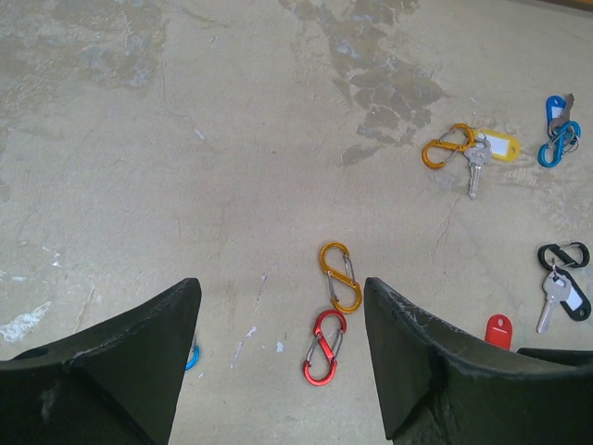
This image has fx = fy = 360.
Left or right: where is the yellow tag relative to the jaws? Easy: right.
does the gripper need to shift left to line up with the red clip located at (332, 351) no
Relative to the TCP, is the blue clip located at (571, 127) off to the right? yes
Which way should the end effector shift to line up with the orange clip located at (439, 143), left or right? Right, that's it.
What forward advance puts the fingertips level with the yellow tag? I'd say 176 millimeters.
what's the forward distance to the red clip located at (332, 351) from the fingertips along the tool axis 21 millimeters or so.
